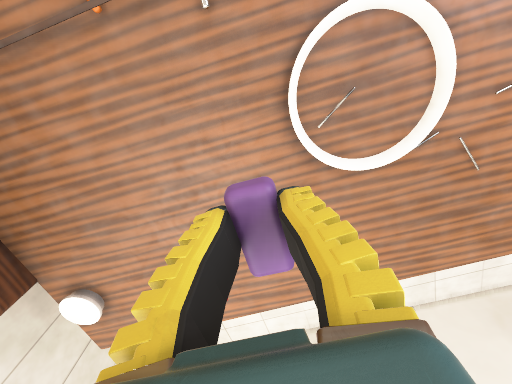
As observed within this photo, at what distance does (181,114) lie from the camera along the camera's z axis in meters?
0.412

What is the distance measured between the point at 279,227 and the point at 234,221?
26 millimetres

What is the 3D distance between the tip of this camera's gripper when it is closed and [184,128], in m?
0.336

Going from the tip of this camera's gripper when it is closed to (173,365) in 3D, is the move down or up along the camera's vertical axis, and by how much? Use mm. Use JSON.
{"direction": "down", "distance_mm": 21}

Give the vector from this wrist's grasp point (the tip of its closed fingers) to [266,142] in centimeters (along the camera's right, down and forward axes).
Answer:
(1.8, -10.7, 29.4)

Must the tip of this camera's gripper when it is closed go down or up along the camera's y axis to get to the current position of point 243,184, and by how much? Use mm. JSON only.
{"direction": "up", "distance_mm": 22}

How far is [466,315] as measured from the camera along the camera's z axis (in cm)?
154.4

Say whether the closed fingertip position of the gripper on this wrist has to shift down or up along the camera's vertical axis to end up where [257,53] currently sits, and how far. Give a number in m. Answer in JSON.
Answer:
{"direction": "up", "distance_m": 0.234}

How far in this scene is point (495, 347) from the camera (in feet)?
4.455

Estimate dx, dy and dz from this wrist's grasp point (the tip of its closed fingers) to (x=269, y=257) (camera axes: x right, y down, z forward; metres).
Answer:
(0.007, 0.022, 0.006)

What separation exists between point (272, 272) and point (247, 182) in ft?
0.197

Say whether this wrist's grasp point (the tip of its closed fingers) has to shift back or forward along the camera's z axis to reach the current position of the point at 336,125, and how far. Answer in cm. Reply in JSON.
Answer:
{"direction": "forward", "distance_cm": 28.2}

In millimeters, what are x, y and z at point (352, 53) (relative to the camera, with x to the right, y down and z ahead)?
(151, -217, 375)

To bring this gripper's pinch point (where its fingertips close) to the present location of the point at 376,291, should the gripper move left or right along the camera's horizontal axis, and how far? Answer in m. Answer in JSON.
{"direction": "right", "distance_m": 0.030}

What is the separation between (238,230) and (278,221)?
2.4cm

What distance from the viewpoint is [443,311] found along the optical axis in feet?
5.274

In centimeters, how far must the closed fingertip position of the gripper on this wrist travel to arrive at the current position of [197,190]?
35.3

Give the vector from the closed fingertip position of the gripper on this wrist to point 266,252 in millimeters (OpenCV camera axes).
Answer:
(5, 19, 4)

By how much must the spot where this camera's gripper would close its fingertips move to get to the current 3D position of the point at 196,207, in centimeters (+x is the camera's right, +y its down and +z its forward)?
(-12.2, 1.4, 34.9)

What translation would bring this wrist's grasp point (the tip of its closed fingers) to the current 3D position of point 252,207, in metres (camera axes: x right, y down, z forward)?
(-0.003, -0.009, -0.009)
